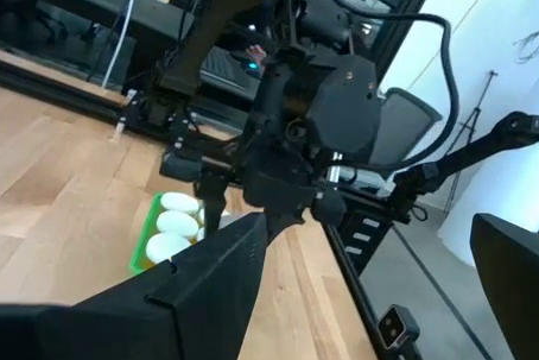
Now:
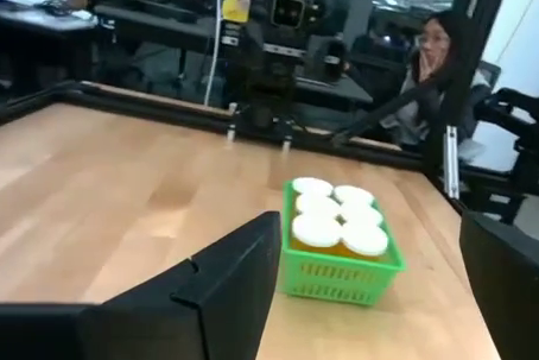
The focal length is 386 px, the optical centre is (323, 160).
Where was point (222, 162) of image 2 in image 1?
[102, 156]
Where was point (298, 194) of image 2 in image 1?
[164, 210]
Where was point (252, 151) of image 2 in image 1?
[138, 148]
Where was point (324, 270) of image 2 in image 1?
hidden
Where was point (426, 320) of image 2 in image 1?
[260, 337]
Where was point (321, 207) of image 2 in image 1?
[184, 227]
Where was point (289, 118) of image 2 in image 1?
[185, 117]
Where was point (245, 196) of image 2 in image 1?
[116, 198]
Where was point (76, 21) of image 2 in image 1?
out of view
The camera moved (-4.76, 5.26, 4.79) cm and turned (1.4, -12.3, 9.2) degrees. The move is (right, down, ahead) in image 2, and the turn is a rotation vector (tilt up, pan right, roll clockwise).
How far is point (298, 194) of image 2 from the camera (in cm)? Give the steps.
Match in image 1: (164, 210)
Lens distortion: small
With the camera's turn undone = (164, 210) rotated by (-1.4, 12.3, -9.2) degrees = (264, 233)
Parallax in y = 233 − 194 = 39 px
Pixels from centre = 233 − 160 = 73 px
Depth = (focal length × move down − pixels from centre × move ahead) / parallax = (386 × 5.26 − 73 × 4.79) / 39 = (2030.36 − 349.67) / 39 = 1680.69 / 39 = 43.1 cm
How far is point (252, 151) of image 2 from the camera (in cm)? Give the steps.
Match in image 1: (138, 148)
Lens distortion: small
With the camera's turn undone = (138, 148) rotated by (-1.4, 12.3, -9.2) degrees = (232, 179)
Parallax in y = 179 − 151 = 28 px
Pixels from centre = 179 − 160 = 19 px
Depth = (focal length × move down − pixels from centre × move ahead) / parallax = (386 × 5.26 − 19 × 4.79) / 28 = (2030.36 − 91.01) / 28 = 1939.35 / 28 = 69.3 cm
